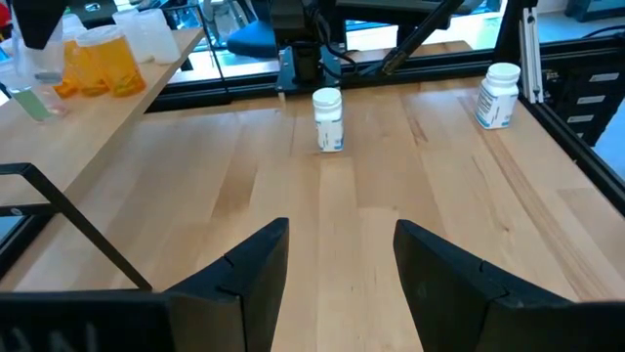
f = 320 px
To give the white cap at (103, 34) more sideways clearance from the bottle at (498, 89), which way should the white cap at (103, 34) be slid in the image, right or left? Left.
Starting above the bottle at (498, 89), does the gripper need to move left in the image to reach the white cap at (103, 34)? Yes.
